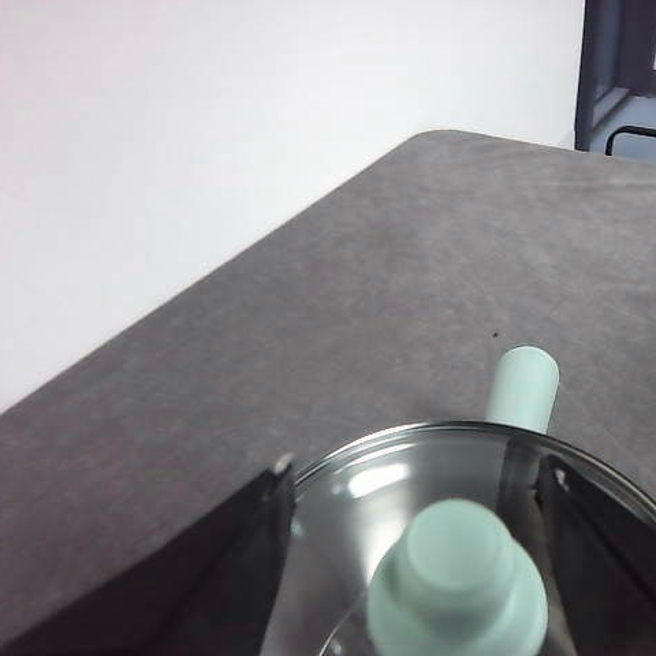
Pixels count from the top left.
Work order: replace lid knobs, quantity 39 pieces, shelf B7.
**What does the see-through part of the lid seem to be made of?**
It seems to be made of clear glass.

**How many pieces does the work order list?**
39 pieces

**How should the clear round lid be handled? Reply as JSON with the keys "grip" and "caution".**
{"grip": "hold it by the knob in the middle", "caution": "keep it level and set it down gently, as it looks like glass"}

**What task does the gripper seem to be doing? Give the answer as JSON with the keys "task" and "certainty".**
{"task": "placing or lifting the lid of a pot or pan", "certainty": "likely, but a single photo can't show which"}

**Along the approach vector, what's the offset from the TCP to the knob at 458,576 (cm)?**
2.1

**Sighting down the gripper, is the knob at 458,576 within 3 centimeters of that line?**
No.

